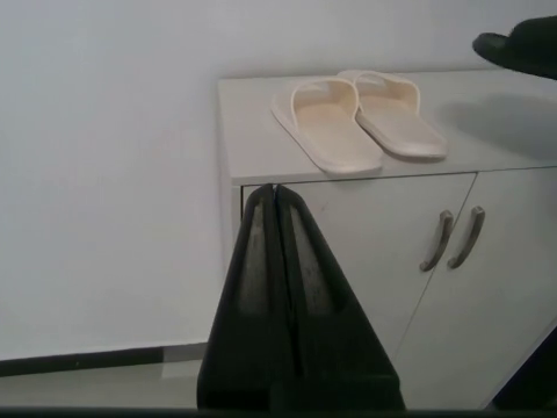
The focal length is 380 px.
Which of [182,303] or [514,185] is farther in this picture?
[182,303]

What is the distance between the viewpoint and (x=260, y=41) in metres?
0.470

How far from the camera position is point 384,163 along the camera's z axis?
1.056ft

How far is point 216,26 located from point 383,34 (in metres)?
0.214

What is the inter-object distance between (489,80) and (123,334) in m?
0.747

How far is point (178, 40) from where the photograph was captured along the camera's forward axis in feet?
1.466

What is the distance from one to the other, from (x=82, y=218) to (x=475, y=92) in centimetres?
56.4

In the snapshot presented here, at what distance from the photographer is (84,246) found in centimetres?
58.2

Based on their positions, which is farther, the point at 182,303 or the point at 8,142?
the point at 182,303

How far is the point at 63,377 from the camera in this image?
2.426 feet

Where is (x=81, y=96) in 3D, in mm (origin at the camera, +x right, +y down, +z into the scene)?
(-247, -141, 456)

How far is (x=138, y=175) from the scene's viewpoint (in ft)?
1.746

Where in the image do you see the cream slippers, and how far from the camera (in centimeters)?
[355, 116], 36.9 centimeters

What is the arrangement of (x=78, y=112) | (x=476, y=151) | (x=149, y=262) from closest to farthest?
1. (x=476, y=151)
2. (x=78, y=112)
3. (x=149, y=262)

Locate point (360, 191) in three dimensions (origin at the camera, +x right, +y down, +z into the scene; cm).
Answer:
(6.7, -1.5, 32.3)

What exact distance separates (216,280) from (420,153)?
1.521ft

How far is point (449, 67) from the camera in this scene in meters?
0.550

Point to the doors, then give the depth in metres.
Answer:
(361,279), 0.397 metres

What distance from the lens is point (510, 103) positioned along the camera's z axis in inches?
18.33
